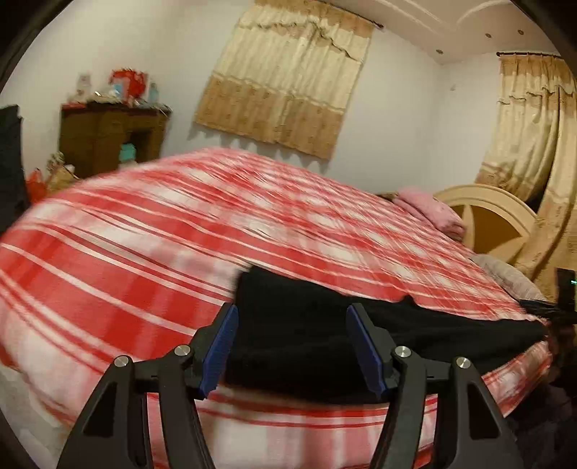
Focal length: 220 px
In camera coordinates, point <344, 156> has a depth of 227 centimeters.
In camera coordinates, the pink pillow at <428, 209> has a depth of 135 centimeters.
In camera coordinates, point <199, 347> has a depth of 8 centimeters.
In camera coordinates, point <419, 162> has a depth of 214 centimeters.
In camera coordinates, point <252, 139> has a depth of 214 centimeters.
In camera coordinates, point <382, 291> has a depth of 33 centimeters.
